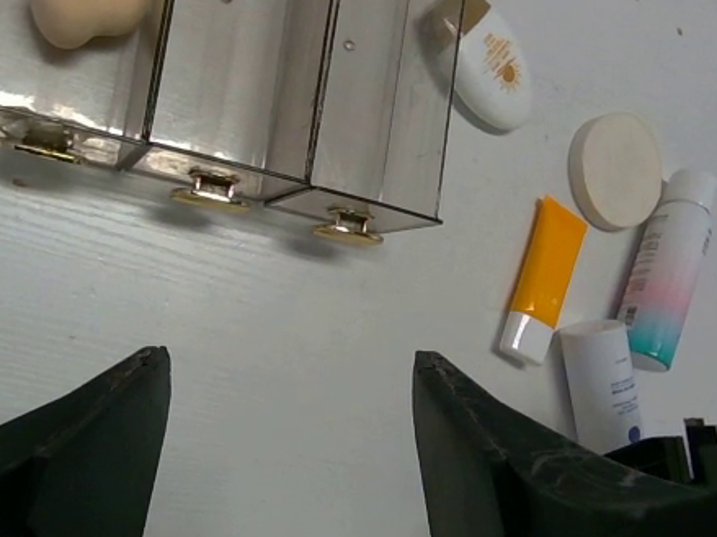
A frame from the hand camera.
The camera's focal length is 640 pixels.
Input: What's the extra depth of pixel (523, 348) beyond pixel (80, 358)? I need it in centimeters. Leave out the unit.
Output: 12.5
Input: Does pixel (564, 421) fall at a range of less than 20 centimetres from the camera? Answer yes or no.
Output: no
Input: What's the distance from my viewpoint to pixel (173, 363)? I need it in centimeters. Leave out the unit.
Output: 33.6
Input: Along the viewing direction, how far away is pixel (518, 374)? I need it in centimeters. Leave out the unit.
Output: 45.7
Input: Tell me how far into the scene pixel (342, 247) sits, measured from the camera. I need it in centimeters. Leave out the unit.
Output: 39.0
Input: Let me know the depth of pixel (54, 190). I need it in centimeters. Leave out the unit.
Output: 30.9
